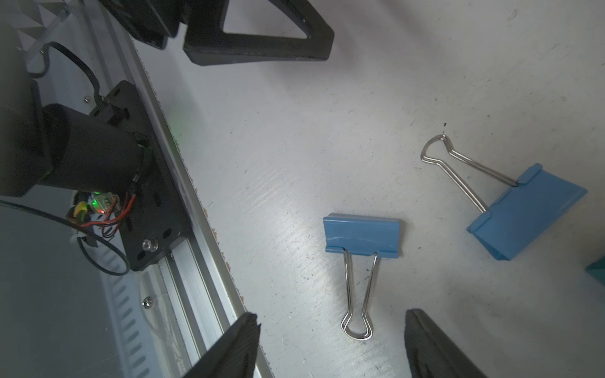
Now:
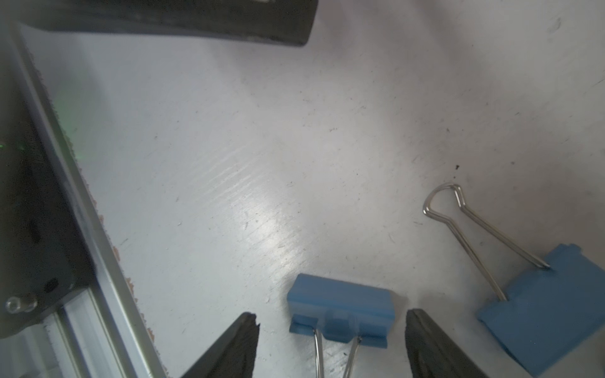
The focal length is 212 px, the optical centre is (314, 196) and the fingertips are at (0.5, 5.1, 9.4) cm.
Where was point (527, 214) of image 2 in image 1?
[503, 150]
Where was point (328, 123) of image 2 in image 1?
[348, 107]
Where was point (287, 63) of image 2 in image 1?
[317, 72]
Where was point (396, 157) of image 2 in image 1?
[398, 123]
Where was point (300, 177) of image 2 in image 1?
[329, 146]
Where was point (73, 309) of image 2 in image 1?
[177, 253]
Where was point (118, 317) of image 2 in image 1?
[206, 256]
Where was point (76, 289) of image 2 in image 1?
[181, 237]
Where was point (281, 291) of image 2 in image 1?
[319, 227]
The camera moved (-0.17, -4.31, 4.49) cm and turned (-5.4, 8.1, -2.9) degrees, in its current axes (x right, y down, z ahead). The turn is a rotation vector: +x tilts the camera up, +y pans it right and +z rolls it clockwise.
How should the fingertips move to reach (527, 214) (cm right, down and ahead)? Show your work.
Same point in image 1: (503, 150)
Lens distortion: small
Without the rotation = (503, 150) rotated by (5.4, -8.1, 2.9) degrees = (460, 143)
Disparity in y = 143 - 214 = -71 px
Pixels from centre = 143 - 196 = -53 px
Depth = (focal length * move down - pixels from centre * move ahead) / disparity = (212 * (-4.31) - (-53) * 4.49) / (-71) = (-913.72 - (-237.97)) / (-71) = -675.75 / (-71) = 9.5 cm
Right of the camera = (x - centre x) * depth / focal length = (527 - 314) * 9.5 / 212 = 9.5 cm
Down from the camera = (y - centre y) * depth / focal length = (214 - 196) * 9.5 / 212 = 0.8 cm
From the fingertips = (right, down, depth) - fingertips = (9.5, 0.8, 9.5) - (0.5, 5.1, 9.4) = (9.0, -4.3, 0.1) cm
Between the fingers? no
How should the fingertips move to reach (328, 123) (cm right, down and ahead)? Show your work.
Same point in image 1: (348, 107)
Lens distortion: small, but non-square pixels can throw off triangulation
Depth by eye ≈ 12.1 cm
Right of the camera ≈ 0.8 cm
Down from the camera ≈ -3.9 cm
From the fingertips = (right, down, depth) - fingertips = (0.8, -3.9, 12.1) - (0.5, 5.1, 9.4) = (0.3, -9.0, 2.7) cm
Between the fingers? no
